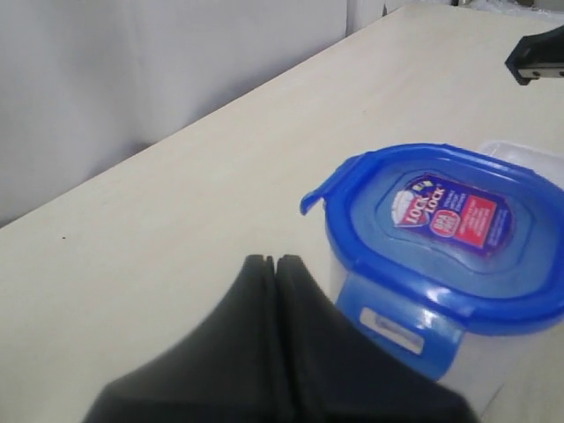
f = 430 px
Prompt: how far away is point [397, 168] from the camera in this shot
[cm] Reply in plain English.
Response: Somewhere near 17.3 cm.

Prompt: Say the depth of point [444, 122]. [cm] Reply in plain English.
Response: It's 53.5 cm away.

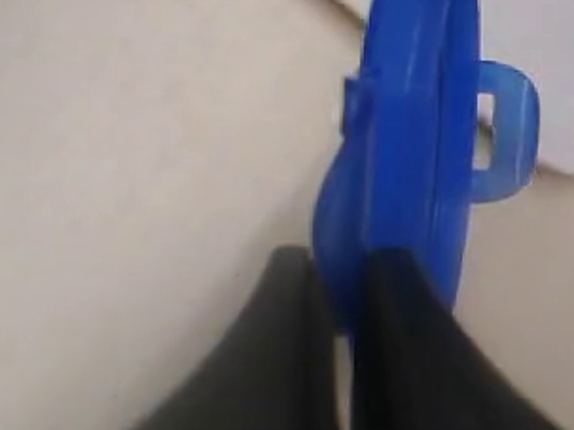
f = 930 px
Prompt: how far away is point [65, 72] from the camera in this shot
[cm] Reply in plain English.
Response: Somewhere near 28.1 cm.

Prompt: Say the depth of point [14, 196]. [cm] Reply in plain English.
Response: It's 27.4 cm away.

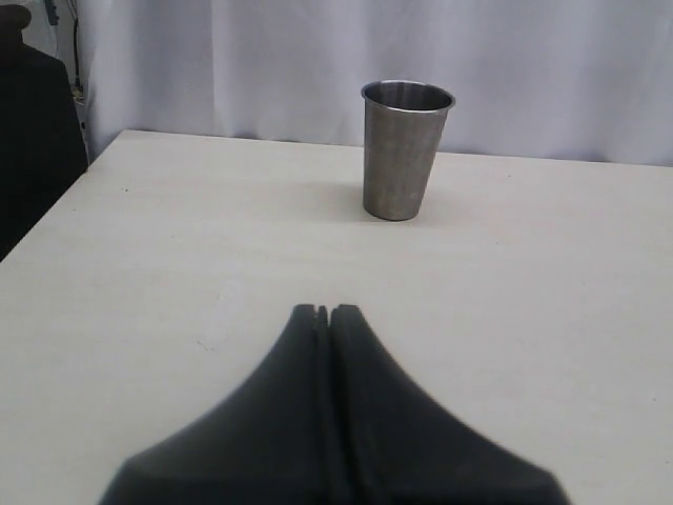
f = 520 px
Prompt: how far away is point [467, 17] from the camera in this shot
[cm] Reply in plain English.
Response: Somewhere near 59.7 cm.

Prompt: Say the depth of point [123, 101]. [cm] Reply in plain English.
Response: It's 65.3 cm away.

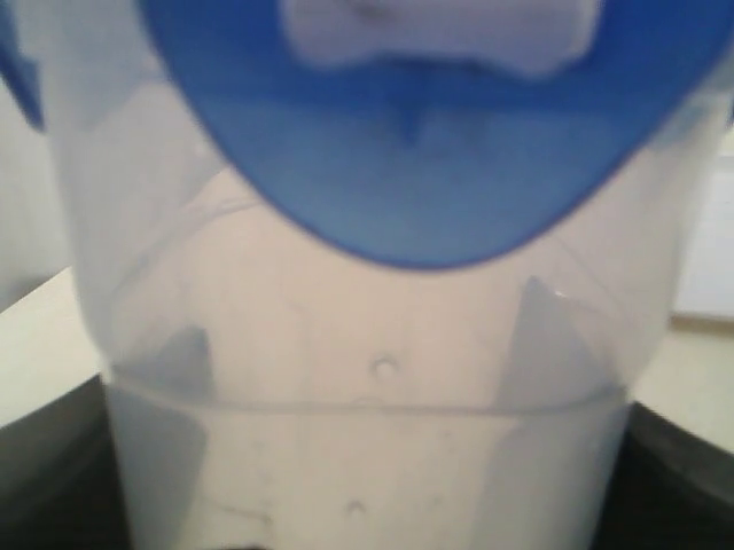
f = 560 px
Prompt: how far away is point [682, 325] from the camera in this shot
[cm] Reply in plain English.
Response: Somewhere near 27.2 cm.

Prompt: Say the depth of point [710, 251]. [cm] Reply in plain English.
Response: It's 31.7 cm away.

